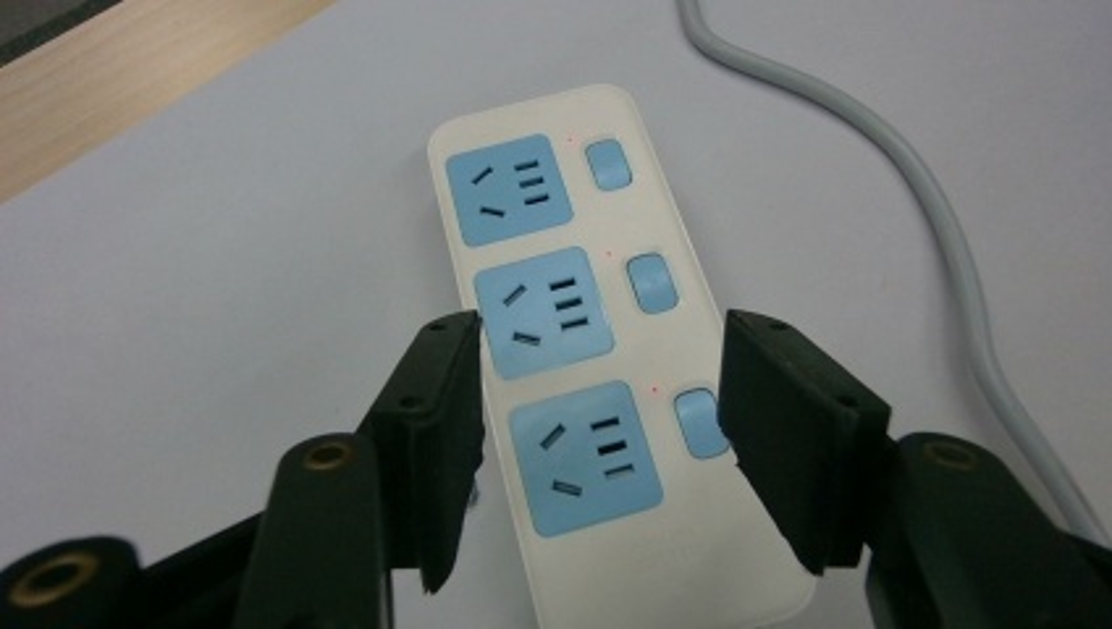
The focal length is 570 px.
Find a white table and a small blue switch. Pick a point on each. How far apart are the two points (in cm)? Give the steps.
White table: pixel (198, 326), depth ≈ 19.9 cm
Small blue switch: pixel (651, 281), depth ≈ 16.7 cm
Gap in the image plane ≈ 15.5 cm
Depth gap = 19.9 − 16.7 = 3.2 cm
Total distance = √(gap in the image plane² + depth gap²) = √(15.5² + 3.2²) = 15.8 cm
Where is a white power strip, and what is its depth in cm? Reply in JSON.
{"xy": [596, 326], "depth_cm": 16.3}
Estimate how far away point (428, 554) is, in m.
0.07
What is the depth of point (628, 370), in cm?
15.9
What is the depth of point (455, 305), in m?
0.20
